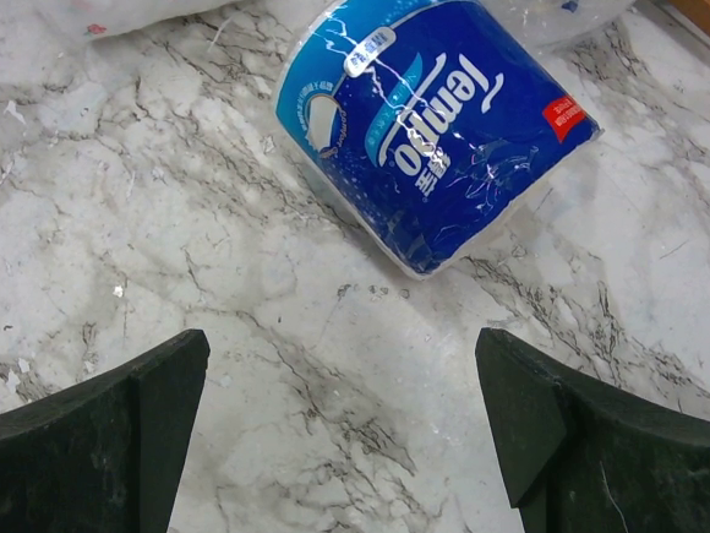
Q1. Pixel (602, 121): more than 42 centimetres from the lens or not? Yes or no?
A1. no

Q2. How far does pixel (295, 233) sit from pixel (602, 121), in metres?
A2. 0.200 metres

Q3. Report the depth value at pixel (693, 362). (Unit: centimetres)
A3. 27.4 centimetres

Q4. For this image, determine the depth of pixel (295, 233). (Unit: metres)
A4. 0.286 metres

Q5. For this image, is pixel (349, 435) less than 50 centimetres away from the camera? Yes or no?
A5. yes

